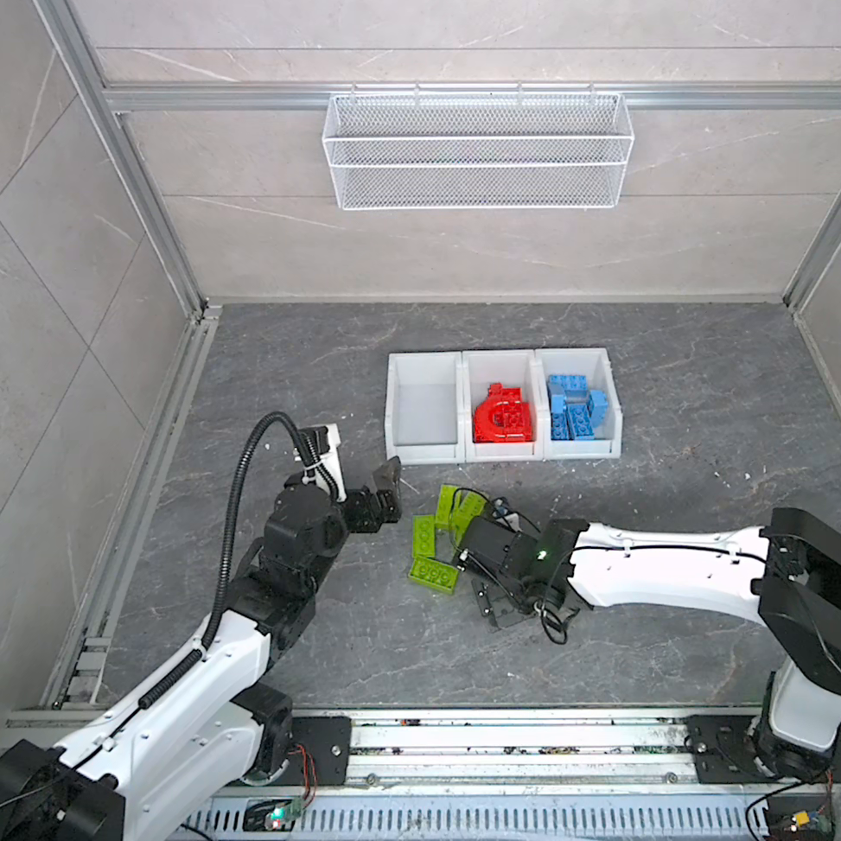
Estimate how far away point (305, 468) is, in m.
0.702
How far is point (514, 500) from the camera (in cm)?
96.4
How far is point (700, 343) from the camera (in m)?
1.169
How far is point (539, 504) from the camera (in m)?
0.959
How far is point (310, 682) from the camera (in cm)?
80.4
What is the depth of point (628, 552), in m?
0.557
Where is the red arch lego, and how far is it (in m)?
(502, 415), 1.015 m
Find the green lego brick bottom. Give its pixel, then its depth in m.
(431, 571), 0.872 m
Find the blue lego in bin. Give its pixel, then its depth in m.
(561, 425), 1.021 m
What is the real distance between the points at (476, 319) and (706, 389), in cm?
43.4
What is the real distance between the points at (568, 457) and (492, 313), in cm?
35.2
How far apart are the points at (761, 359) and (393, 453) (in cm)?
69.1
